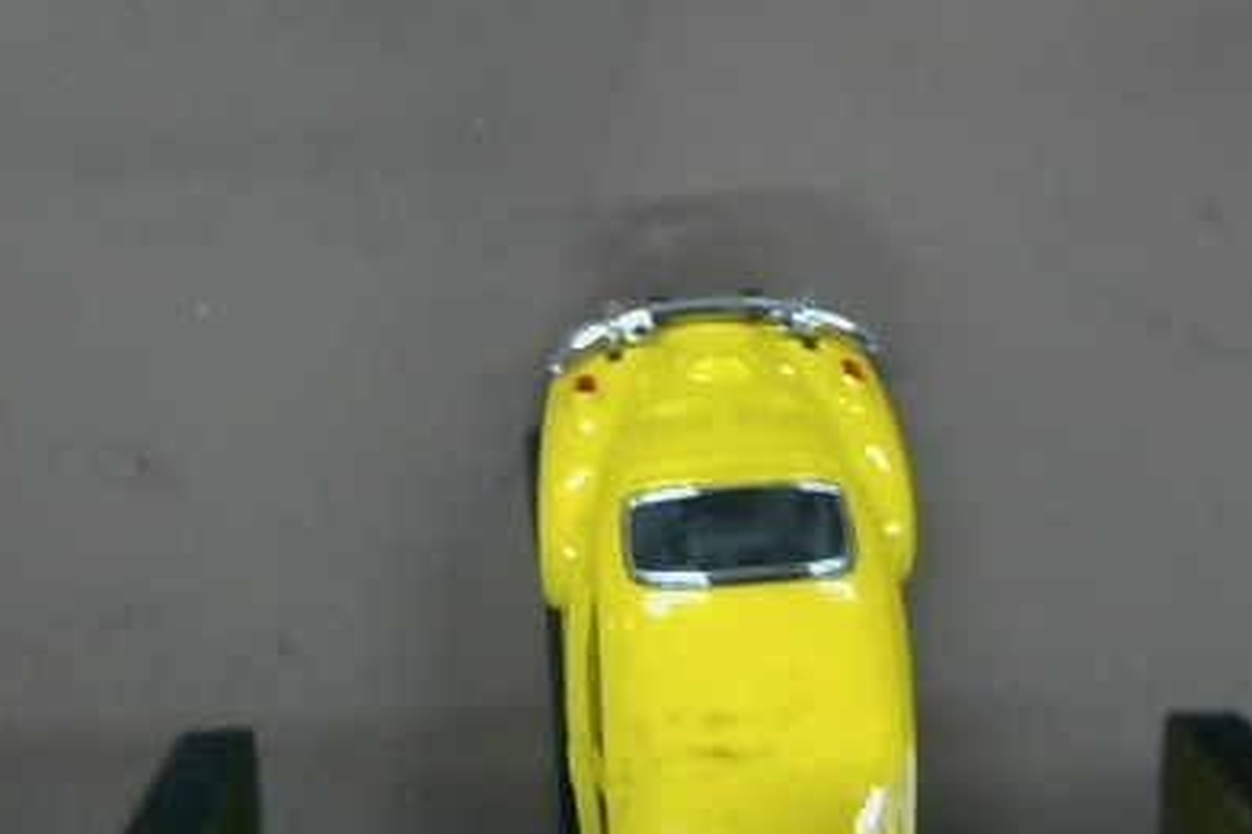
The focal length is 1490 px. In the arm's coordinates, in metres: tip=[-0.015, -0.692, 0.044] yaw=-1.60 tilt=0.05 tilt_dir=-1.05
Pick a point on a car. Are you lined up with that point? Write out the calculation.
Car: pixel (729, 736)
Going straight down, the gripper lands at: (697, 744)
Gap right in the image ≈ 0.004 m
Gap up in the image ≈ 0.001 m
Image right, in the arm's axes = (cos(yaw), sin(yaw)) = (cos(-1.60), sin(-1.60)) = (-0.029, -1.000)
Image up, in the arm's axes = (-sin(yaw), cos(yaw)) = (1.000, -0.029)
Move = gap right × image right + gap up × image up = 0.004 × (-0.029, -1.000) + 0.001 × (1.000, -0.029) = (0.001, -0.004) m
Target = tip + move = (-0.015, -0.692) + (0.001, -0.004) = (-0.014, -0.696) m
Distance to move = √(0.001² + (-0.004)²) = 0.004 m
Lined up (within 0.02 m)? 0.004 < 0.02, so yes
